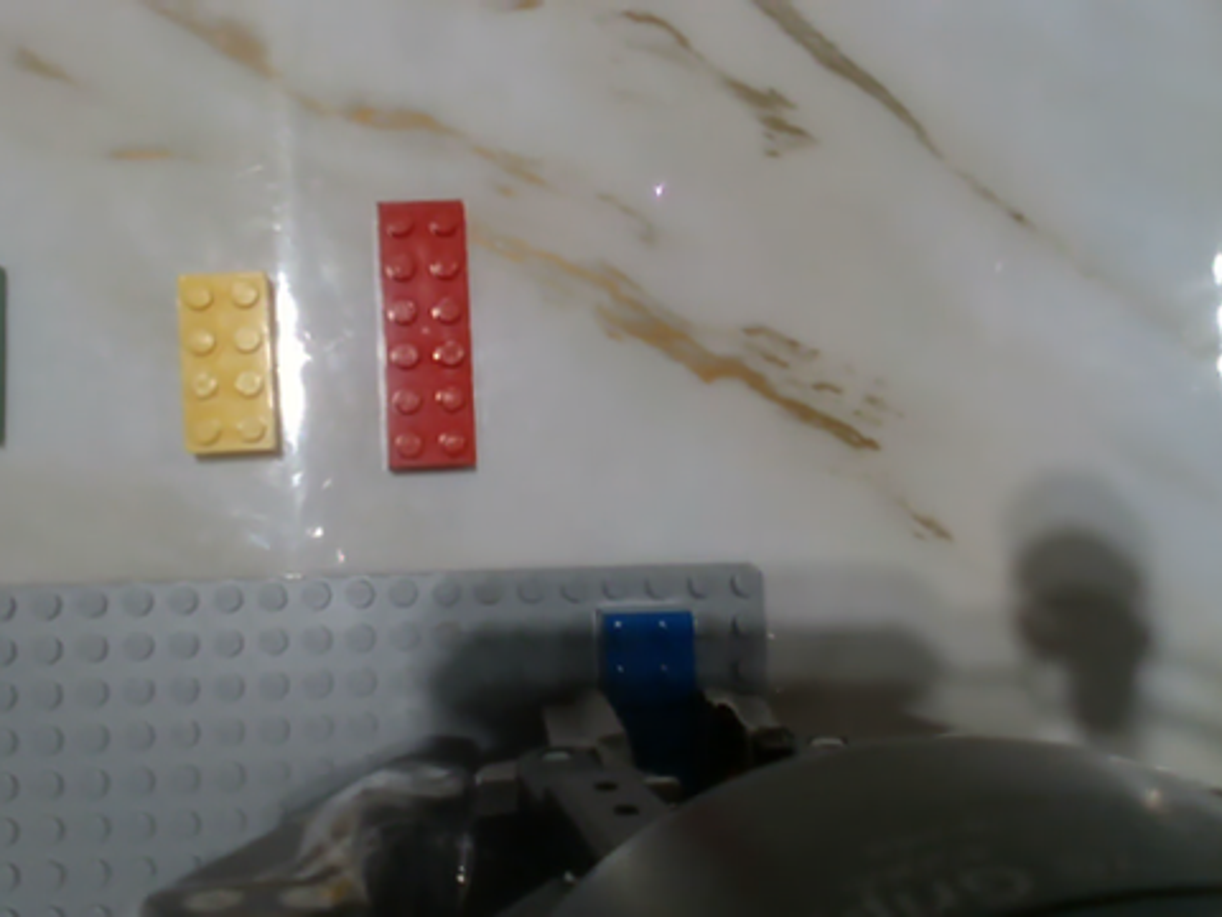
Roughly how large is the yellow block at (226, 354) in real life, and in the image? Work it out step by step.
Actual size ≈ 3.2 cm
Endpoints: (222, 273), (232, 451)
Size in the image = sqrt((232 - 222)^2 + (451 - 273)^2) = 178 px
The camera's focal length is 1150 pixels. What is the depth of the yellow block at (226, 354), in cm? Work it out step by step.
Depth = focal length * actual size / size in the image = 1150 * 3.2 / 178 = 20.7 cm
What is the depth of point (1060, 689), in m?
0.219
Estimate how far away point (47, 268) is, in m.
0.212
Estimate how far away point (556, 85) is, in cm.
21.8
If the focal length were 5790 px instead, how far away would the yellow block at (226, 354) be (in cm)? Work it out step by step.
Depth = focal length * actual size / size in the image = 5790 * 3.2 / 178 = 104.1 cm
